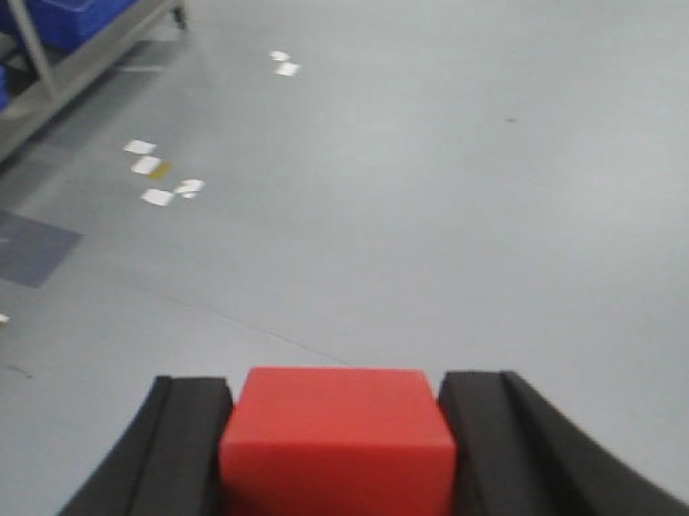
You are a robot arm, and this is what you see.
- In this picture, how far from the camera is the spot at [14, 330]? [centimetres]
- Around 134.6 cm.
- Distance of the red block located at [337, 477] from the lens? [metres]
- Its depth is about 0.112 m.
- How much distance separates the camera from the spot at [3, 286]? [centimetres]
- Around 142.5 cm.
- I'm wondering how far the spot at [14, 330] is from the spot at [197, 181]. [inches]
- Around 20.6 in.
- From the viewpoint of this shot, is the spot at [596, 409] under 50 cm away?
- no
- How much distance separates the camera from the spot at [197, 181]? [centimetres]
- Approximately 160.4 cm.
